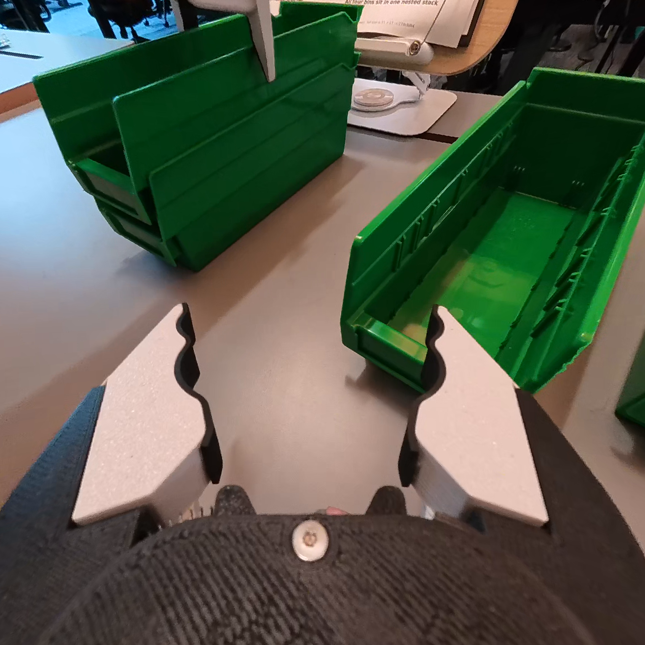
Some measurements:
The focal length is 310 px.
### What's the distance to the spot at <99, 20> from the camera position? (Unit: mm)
2490

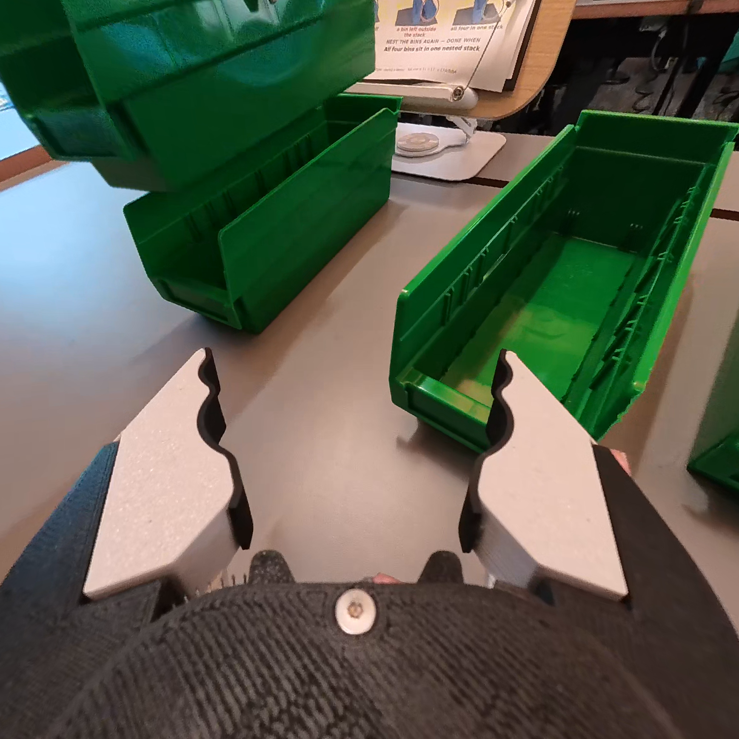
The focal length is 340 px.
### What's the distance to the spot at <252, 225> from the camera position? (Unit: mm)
241

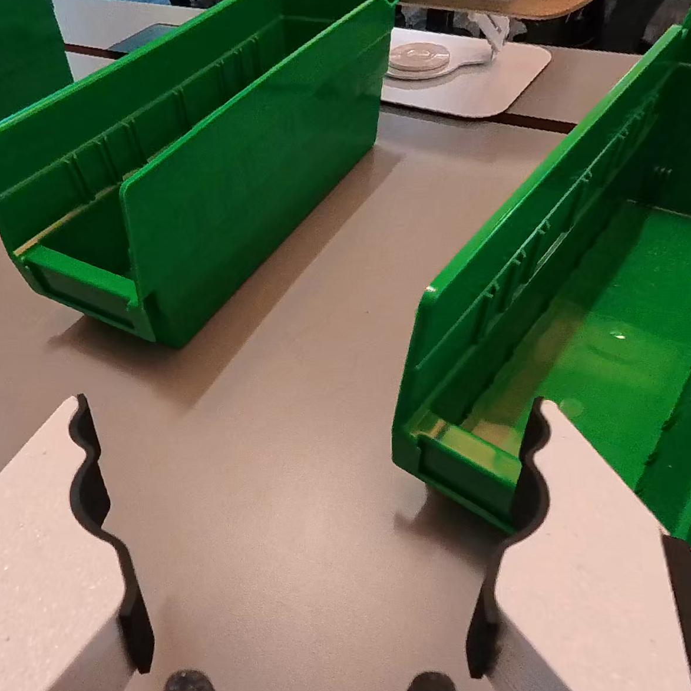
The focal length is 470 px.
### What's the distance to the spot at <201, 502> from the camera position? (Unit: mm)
208

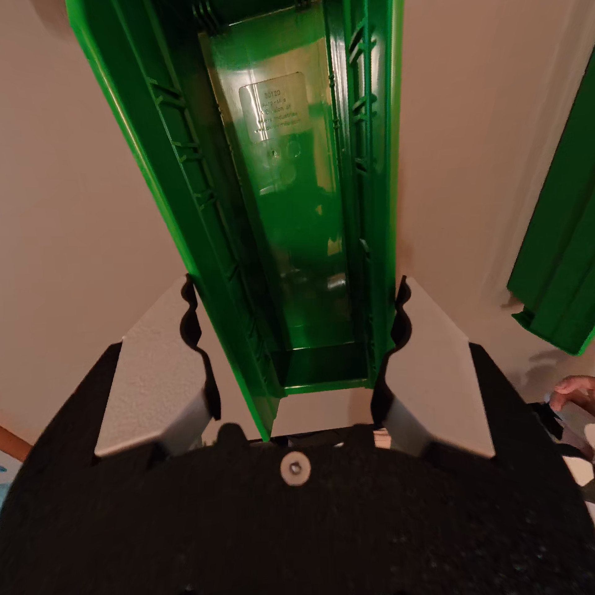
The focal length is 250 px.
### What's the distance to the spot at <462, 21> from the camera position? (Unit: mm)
173

